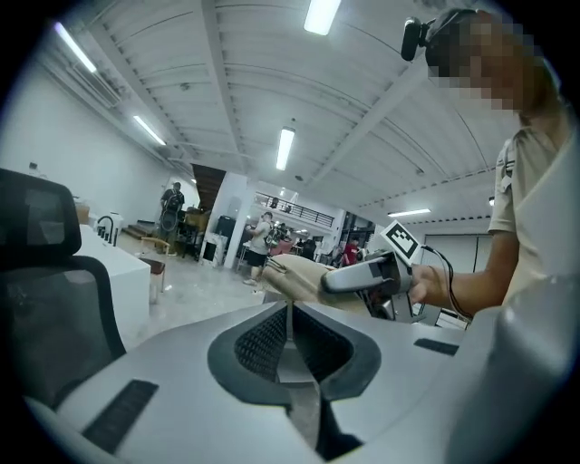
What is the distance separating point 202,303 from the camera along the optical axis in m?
1.59

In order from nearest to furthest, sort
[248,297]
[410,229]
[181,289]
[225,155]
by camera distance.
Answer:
[181,289] → [248,297] → [225,155] → [410,229]

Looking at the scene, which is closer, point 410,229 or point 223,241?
point 223,241

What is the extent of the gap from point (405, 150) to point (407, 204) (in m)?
2.00

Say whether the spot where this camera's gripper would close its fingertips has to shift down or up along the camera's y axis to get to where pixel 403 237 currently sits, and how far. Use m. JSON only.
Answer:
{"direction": "up", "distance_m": 0.045}

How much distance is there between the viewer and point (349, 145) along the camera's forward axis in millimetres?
1757

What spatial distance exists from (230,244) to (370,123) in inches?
150.07

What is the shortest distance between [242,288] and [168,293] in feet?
4.49

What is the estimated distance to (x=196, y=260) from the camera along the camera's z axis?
3.12 meters

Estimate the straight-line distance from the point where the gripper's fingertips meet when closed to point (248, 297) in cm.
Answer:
252.7

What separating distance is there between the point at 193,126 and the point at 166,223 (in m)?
2.27

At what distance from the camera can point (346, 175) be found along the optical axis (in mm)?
2834

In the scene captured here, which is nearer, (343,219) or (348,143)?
(348,143)

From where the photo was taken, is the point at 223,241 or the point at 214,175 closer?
the point at 223,241

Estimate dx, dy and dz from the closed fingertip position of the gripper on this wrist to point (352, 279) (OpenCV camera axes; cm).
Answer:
(6.3, -0.1, 3.1)

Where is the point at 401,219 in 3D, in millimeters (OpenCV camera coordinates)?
(3886, -448, 3963)

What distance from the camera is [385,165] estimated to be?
2.05m

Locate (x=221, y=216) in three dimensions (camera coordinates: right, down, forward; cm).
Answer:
(-203.9, -49.5, 383.1)

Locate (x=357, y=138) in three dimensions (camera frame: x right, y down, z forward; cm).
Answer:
(93.5, -130.8, 155.8)

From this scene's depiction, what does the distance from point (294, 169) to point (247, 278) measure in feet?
9.76

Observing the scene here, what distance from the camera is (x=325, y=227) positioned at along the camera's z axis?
4821 millimetres

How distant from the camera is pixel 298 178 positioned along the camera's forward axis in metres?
3.01

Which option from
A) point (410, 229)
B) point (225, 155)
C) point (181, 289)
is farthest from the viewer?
point (410, 229)

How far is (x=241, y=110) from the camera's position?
66.91 inches

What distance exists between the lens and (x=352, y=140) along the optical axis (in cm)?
165.5

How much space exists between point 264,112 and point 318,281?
99.00 inches

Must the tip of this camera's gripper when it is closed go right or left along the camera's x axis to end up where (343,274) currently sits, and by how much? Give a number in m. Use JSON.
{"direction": "right", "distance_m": 0.051}
